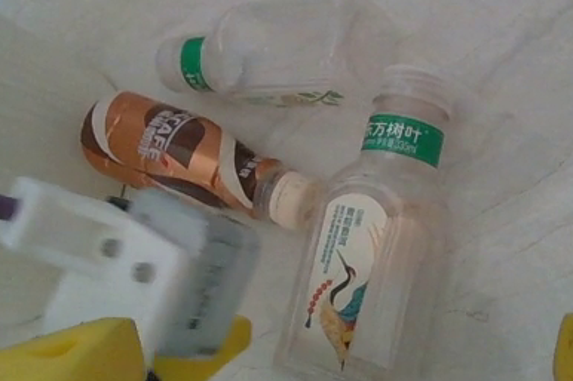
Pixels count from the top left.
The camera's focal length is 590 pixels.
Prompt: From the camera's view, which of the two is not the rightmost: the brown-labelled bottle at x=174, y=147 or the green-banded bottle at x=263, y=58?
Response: the brown-labelled bottle

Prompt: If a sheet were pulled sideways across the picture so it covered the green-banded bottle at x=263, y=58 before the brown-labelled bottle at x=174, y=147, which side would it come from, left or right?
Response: right

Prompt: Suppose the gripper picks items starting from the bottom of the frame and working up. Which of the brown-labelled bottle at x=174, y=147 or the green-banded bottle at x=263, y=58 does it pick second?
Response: the green-banded bottle

